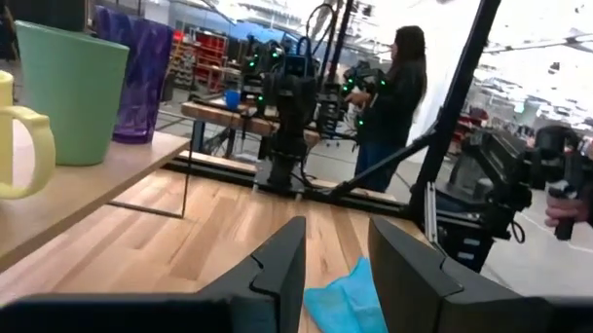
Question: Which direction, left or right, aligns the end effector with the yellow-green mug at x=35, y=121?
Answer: left

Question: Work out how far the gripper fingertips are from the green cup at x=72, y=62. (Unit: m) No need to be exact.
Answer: 0.31 m

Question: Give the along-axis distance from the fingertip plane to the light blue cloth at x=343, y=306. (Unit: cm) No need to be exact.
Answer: 24 cm

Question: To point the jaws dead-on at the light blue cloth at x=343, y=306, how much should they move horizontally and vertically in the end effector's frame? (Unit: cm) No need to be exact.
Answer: right by 3 cm, down by 24 cm

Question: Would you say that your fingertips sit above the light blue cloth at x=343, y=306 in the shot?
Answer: yes

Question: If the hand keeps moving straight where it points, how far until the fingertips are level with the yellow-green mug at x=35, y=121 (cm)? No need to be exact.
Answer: 9 cm

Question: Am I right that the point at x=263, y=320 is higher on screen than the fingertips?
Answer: no

